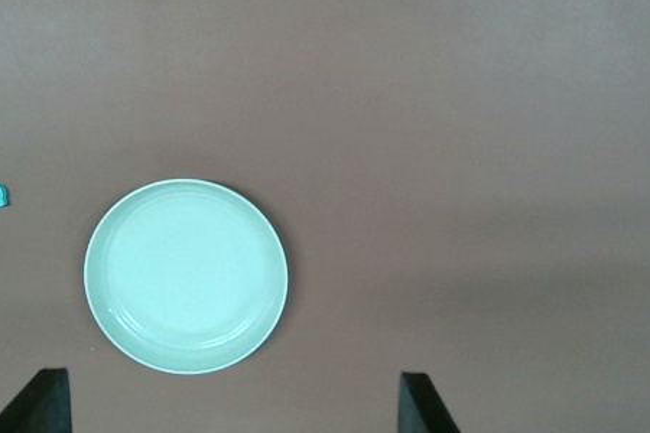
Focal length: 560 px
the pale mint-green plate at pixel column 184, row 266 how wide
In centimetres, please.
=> 19.8 centimetres
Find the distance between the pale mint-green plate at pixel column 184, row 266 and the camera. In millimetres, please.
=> 565 millimetres
